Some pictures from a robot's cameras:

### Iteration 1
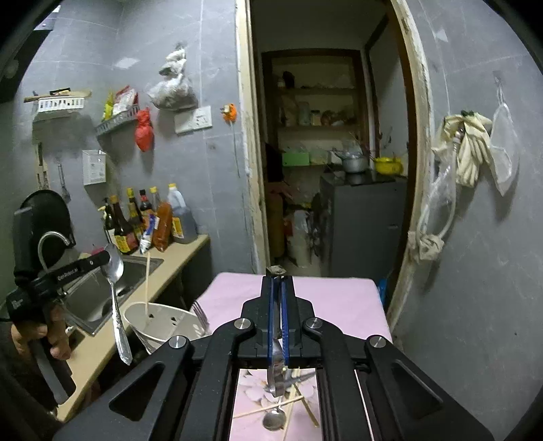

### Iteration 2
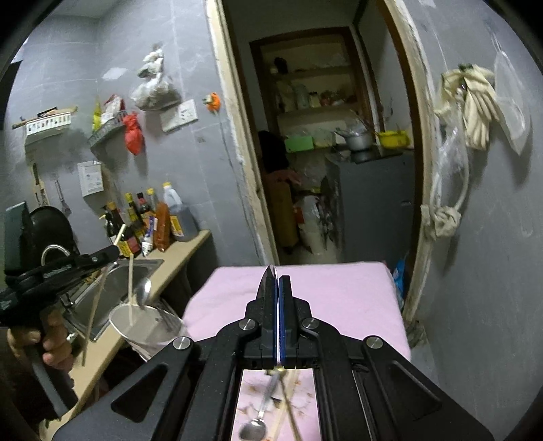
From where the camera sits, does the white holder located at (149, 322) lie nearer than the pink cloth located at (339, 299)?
yes

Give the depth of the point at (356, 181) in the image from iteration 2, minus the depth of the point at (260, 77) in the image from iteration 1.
-601 millimeters

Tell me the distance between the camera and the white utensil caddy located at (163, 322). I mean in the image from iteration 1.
334 millimeters

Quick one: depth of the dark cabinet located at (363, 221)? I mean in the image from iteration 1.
1163 millimeters

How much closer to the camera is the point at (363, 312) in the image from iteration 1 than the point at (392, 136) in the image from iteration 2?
551 millimeters

